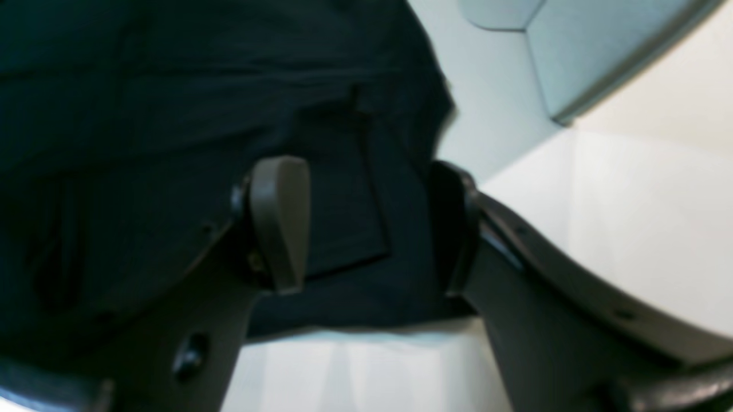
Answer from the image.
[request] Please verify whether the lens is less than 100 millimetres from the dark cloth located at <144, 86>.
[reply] no
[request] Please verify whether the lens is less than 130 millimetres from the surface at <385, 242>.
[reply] no
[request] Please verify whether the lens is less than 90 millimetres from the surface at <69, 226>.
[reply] no
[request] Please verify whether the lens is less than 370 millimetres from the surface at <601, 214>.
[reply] yes
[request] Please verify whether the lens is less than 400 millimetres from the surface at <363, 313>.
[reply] yes
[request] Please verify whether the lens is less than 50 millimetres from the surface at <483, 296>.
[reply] no
